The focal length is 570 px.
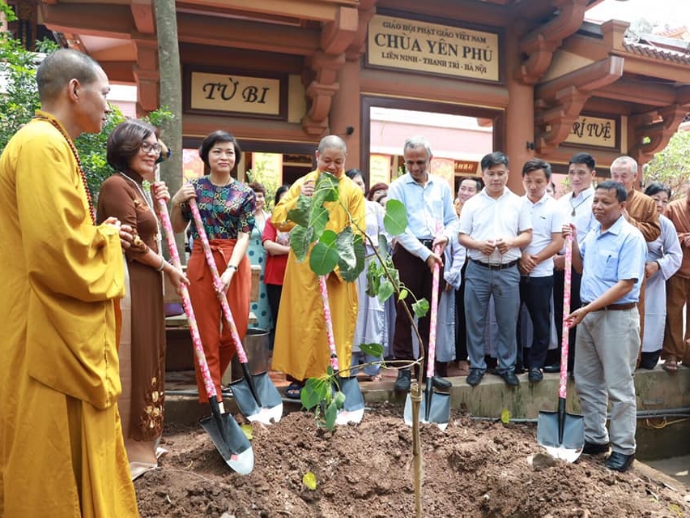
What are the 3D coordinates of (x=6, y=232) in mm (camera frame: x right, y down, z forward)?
(-1100, -87, 1862)

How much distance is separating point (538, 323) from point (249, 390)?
2.29 metres

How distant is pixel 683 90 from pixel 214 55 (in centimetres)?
669

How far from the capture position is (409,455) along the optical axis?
3230 mm

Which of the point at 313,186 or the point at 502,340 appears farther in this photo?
the point at 502,340

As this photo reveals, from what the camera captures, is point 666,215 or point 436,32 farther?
point 436,32

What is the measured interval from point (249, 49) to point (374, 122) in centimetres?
976

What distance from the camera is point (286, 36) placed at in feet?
20.7

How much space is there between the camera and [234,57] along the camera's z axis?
21.7ft

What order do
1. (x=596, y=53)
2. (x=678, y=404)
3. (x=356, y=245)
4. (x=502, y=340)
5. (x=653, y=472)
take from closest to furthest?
(x=356, y=245) < (x=653, y=472) < (x=502, y=340) < (x=678, y=404) < (x=596, y=53)

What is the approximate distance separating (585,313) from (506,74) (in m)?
4.92

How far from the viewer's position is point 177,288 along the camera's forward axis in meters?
3.00

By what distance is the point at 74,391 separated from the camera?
5.97ft

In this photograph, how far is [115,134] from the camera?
281 cm

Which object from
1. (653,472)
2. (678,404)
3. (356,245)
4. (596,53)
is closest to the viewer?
(356,245)

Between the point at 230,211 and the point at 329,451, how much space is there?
1502 mm

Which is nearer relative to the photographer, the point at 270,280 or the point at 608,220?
the point at 608,220

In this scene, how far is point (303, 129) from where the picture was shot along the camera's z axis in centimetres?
684

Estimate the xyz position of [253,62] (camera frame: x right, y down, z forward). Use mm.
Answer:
(-1077, -2306, 6686)

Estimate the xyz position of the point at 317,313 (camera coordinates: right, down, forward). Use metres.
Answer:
(-0.18, 0.36, 3.74)

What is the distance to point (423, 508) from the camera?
114 inches

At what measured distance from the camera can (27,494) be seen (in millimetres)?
1796

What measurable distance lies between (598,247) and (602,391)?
96 centimetres
